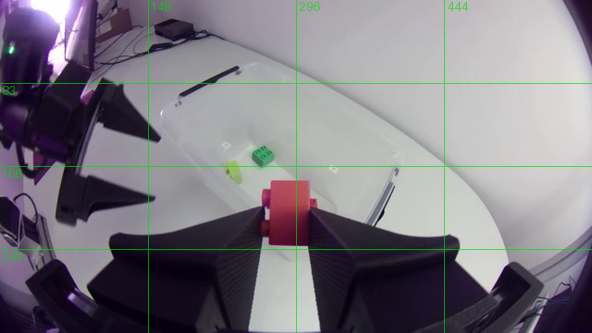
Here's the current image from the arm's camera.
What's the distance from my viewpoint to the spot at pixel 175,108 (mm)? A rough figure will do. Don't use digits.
Two hundred fifty millimetres.
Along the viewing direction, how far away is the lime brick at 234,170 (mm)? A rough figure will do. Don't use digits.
Three hundred sixty-three millimetres.
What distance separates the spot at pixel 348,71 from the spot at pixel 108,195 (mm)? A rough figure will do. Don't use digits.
Six hundred eighteen millimetres.
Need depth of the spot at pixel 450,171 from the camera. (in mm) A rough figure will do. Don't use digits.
Four hundred eighty-eight millimetres.
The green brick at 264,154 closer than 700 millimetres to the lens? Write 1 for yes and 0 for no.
1
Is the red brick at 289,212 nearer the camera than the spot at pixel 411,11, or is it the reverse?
The red brick at 289,212.
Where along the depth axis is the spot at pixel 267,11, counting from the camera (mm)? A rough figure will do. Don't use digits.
Five hundred eighty millimetres.
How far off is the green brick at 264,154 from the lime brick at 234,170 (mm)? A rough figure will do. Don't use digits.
Seventy millimetres.
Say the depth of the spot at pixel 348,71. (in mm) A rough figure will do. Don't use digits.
Five hundred sixty-eight millimetres.
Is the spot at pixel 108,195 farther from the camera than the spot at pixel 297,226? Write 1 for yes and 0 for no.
1
